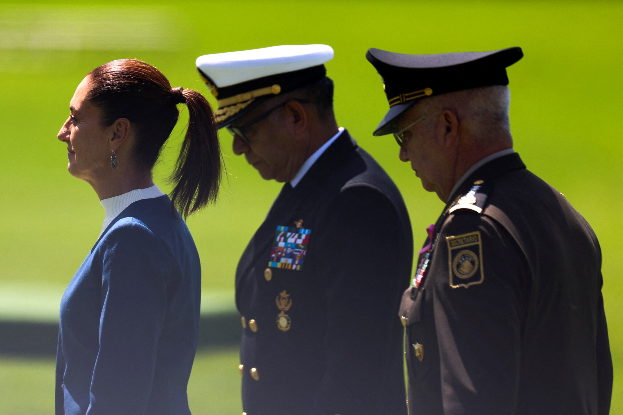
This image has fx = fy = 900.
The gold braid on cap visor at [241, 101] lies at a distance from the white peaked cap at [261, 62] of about 0.08 m.
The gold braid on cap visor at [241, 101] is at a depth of 1.70 m.
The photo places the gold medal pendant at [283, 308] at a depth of 1.61 m.
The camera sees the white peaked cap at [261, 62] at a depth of 1.69 m.
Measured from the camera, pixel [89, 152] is 1.51 m away.
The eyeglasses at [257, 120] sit 1.69 m from the camera.
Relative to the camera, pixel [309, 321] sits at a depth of 1.59 m.
